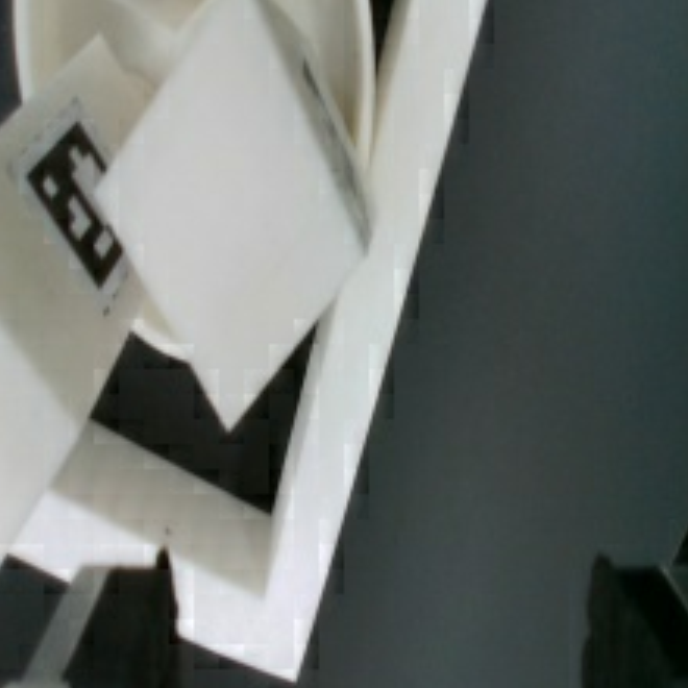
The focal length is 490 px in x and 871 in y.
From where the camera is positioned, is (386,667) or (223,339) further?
(386,667)

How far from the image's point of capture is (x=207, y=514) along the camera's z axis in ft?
0.653

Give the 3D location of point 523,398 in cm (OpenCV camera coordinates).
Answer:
(7.6, 1.3, 20.9)

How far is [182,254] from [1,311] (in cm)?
3.9

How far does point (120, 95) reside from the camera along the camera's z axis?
0.148 metres

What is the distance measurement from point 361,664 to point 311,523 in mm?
78

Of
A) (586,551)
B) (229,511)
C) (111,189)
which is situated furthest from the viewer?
(586,551)

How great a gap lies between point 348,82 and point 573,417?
129mm

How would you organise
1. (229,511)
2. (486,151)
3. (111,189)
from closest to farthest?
1. (111,189)
2. (486,151)
3. (229,511)

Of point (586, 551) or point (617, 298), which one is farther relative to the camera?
point (586, 551)

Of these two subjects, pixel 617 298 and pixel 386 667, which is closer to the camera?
pixel 617 298

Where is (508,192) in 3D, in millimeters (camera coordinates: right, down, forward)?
(62, -32, 187)

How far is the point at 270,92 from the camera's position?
0.288 ft

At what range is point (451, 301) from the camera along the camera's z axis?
0.646 ft

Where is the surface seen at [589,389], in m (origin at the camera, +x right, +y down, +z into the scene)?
(0.104, 0.011, 0.209)

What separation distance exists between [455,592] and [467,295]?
0.275 ft

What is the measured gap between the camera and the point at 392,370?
0.664 ft

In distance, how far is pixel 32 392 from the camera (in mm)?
102

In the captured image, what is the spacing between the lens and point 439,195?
0.612 feet

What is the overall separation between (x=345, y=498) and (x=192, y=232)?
101 millimetres

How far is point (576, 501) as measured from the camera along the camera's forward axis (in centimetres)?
22.3

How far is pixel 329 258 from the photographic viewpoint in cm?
9.5

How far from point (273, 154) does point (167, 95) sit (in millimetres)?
19
